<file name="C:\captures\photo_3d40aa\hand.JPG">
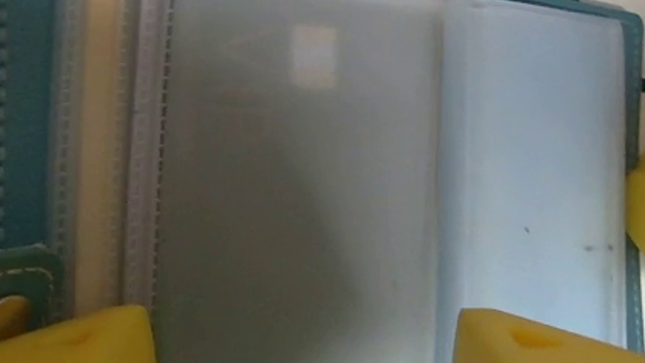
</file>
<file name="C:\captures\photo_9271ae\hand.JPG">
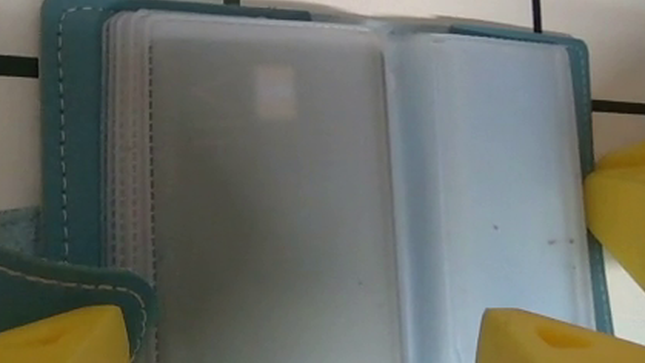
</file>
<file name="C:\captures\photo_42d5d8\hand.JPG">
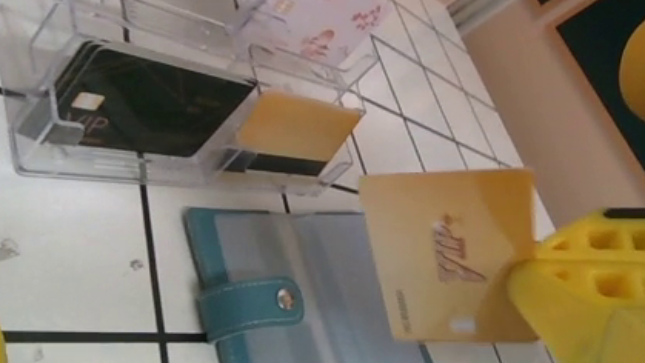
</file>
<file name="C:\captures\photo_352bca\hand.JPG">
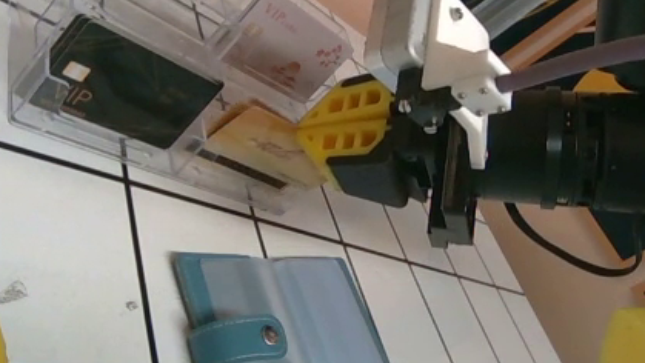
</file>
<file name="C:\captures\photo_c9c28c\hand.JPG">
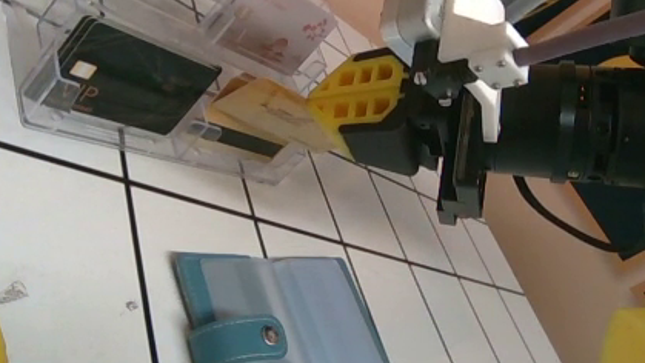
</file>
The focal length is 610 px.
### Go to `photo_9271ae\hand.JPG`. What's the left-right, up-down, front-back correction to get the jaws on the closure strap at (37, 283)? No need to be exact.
Left: 39 millimeters / up: 10 millimeters / forward: 0 millimeters.

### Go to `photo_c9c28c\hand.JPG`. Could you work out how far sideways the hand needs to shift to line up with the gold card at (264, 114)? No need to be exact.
Left: 21 millimeters.

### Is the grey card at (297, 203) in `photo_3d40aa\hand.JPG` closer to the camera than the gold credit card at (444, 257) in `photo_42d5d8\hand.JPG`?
Yep.

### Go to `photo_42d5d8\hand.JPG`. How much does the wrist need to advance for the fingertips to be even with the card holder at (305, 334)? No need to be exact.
144 millimeters.

